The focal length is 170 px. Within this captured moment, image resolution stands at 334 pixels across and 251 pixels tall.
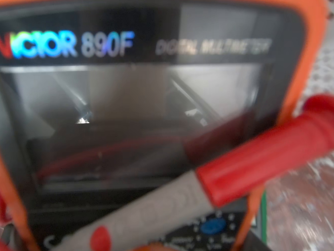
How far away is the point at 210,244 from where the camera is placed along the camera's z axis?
0.070 meters

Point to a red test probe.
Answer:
[271, 154]

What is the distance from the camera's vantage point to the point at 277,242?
25.1 cm

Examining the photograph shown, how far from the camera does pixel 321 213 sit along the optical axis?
235 mm

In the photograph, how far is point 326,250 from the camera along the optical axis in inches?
9.38

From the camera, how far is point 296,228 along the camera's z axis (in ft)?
0.799

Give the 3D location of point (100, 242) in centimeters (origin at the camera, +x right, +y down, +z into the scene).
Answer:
(-2.1, 3.4, 5.3)

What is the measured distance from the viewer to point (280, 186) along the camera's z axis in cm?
24.3

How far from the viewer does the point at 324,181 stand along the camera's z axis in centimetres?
23.1

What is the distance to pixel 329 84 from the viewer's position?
0.714 feet
